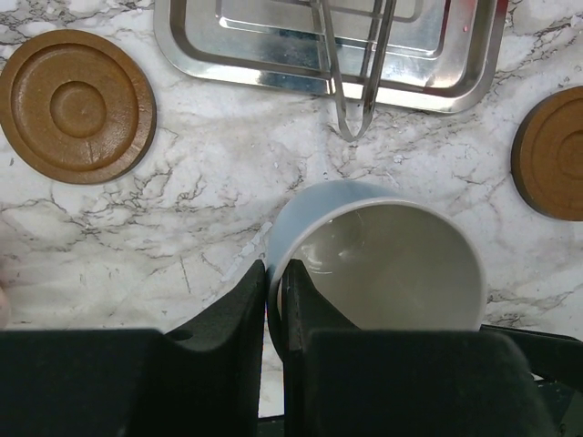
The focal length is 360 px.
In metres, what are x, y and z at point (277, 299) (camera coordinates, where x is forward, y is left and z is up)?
(0.098, 0.005, -0.021)

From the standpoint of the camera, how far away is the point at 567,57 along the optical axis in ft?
0.938

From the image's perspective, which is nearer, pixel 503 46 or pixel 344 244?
pixel 344 244

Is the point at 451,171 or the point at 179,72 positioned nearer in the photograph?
the point at 179,72

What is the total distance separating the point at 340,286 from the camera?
0.201m

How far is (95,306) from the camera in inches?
11.43

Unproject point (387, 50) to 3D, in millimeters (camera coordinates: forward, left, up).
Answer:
(276, -72, 134)

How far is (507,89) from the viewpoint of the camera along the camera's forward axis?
287 millimetres

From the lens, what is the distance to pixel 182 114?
273mm

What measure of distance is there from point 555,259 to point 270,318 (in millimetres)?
323

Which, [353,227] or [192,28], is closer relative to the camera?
[353,227]

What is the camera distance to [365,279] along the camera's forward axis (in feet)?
0.650

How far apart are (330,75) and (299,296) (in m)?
0.223

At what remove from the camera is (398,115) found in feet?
0.931

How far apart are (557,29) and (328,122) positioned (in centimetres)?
19.8

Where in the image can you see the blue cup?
[314, 202]

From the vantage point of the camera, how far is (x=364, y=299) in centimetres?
19.1

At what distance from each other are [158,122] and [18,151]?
10.2 cm
